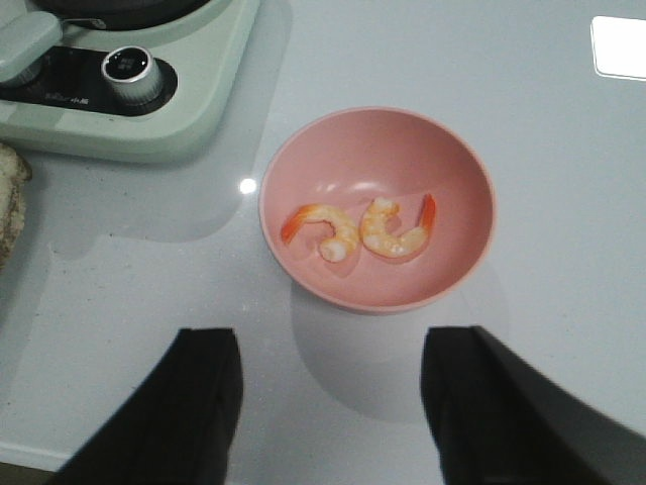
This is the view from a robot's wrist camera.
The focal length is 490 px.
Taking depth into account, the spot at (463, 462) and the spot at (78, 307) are 29.8 cm apart.
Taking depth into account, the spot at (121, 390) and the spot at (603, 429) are 28.0 cm apart.
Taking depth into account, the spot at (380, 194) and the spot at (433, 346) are 24.2 cm apart.
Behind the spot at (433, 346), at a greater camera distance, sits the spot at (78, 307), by 21.5 cm.
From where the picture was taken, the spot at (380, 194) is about 34.0 cm away.
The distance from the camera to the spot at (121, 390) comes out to 29.3 cm.
